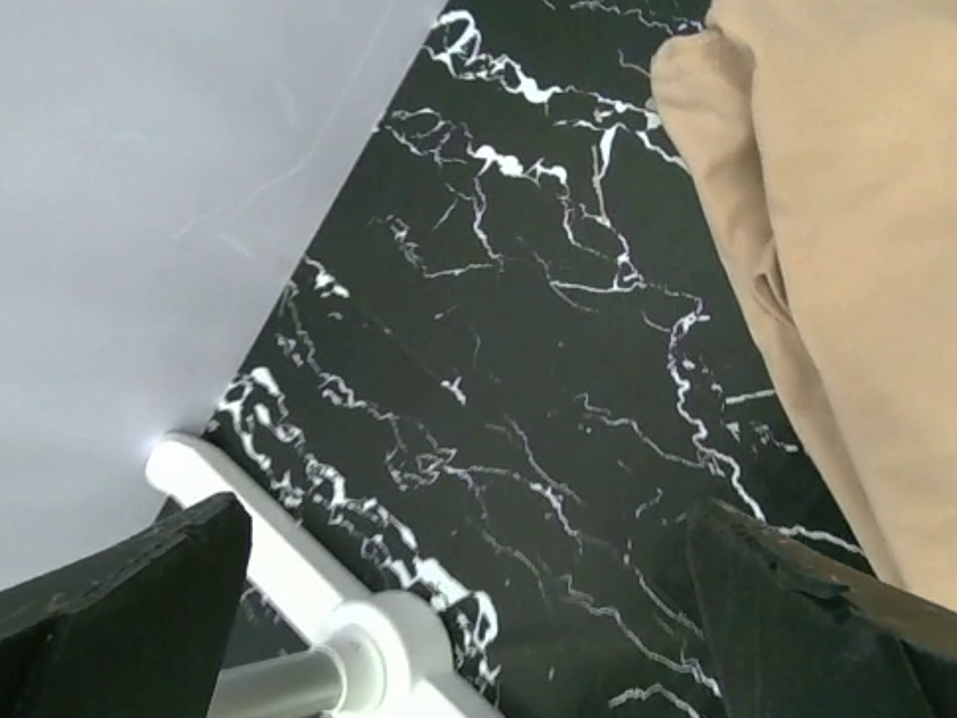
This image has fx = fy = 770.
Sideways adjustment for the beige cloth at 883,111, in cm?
Right 11.3 cm.

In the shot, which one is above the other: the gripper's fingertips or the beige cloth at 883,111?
The beige cloth at 883,111.

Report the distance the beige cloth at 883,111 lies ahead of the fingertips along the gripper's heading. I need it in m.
About 0.118 m.

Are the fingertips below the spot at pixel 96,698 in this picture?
No.

